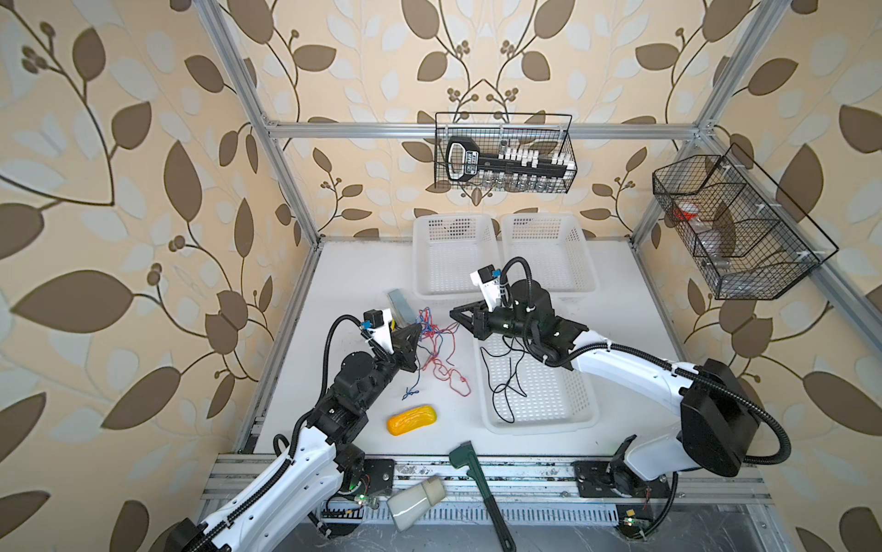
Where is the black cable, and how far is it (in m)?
(514, 420), 0.815 m
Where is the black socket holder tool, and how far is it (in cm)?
(465, 163), 85.8 cm
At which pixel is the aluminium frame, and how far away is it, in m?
(415, 480), 0.760 m
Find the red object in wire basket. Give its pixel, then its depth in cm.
(689, 215), 82.0 cm
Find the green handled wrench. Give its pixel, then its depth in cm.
(463, 455), 77.5 cm
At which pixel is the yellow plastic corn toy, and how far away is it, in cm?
(401, 422), 79.4 cm
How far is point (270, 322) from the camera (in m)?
0.985
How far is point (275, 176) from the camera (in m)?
1.026
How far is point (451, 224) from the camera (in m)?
1.164
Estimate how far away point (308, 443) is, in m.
0.542
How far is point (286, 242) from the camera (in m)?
1.110
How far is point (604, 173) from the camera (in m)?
1.052
